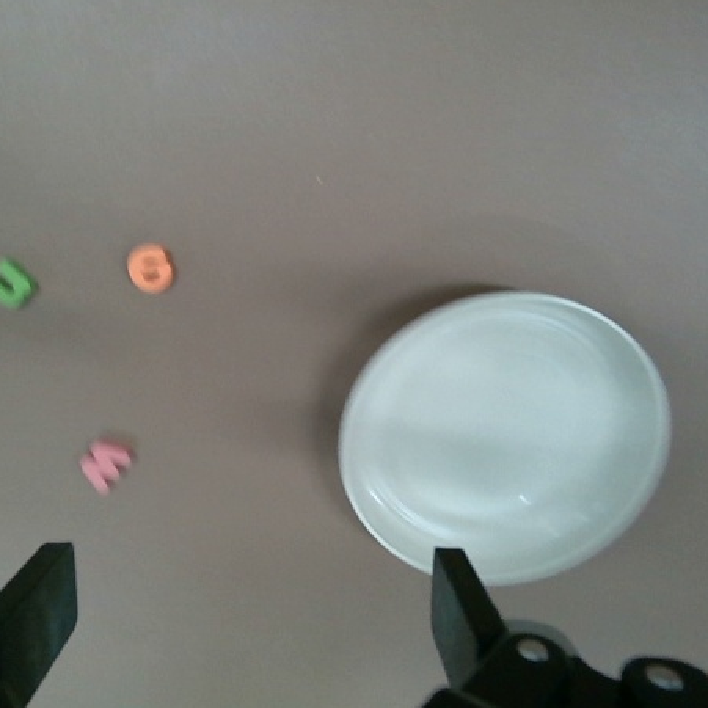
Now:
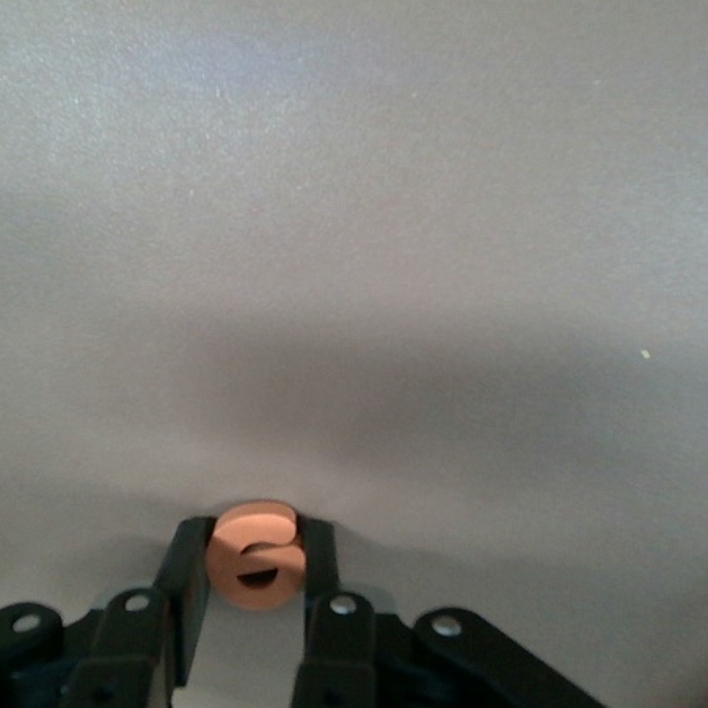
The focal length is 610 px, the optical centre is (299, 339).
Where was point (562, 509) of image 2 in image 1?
[287, 250]
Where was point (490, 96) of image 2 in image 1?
[246, 67]
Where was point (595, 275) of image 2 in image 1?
[295, 146]
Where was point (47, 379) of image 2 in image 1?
[64, 190]
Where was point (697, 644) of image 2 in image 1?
[349, 312]
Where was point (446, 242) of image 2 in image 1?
[231, 131]
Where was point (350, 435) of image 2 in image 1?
[195, 216]
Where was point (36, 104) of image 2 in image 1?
[55, 67]
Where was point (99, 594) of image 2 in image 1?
[90, 289]
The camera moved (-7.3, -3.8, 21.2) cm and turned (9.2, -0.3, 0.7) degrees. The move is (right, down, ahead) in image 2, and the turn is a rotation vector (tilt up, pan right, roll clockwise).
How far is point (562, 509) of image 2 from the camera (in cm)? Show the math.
In image 1: (287, 250)
Lens distortion: small
Without the rotation = (287, 250) rotated by (-9.2, 0.3, -0.7) degrees = (290, 349)
Shift in x = 290 - 562 = -272 px
Pixels from centre = 290 - 299 = -9 px
Depth = (focal length * move right - pixels from centre * move ahead) / shift = (610 * (-7.3) - (-9) * 21.2) / (-272) = (-4453 - (-190.8)) / (-272) = -4262.2 / (-272) = 15.7 cm
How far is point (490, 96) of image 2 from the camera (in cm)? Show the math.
In image 1: (246, 67)
Lens distortion: small
Without the rotation = (246, 67) rotated by (-9.2, 0.3, -0.7) degrees = (249, 178)
Shift in x = 249 - 490 = -241 px
Pixels from centre = 249 - 299 = -50 px
Depth = (focal length * move right - pixels from centre * move ahead) / shift = (610 * (-7.3) - (-50) * 21.2) / (-241) = (-4453 - (-1060)) / (-241) = -3393 / (-241) = 14.1 cm
